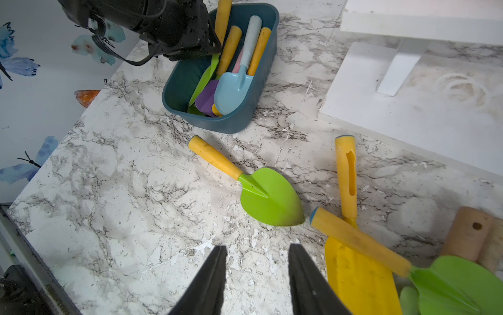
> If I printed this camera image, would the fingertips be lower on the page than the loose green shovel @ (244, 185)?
yes
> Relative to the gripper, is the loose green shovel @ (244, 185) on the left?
yes
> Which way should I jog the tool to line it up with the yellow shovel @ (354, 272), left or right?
right
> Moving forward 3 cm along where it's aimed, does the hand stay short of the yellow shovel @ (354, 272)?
yes
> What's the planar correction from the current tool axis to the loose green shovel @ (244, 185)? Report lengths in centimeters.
left: 1.4 / down: 7.3
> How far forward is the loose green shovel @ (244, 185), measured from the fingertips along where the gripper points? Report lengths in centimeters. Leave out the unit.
16.5
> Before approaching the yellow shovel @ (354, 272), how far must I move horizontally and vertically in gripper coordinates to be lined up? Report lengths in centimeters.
right: 11.9 / down: 11.8
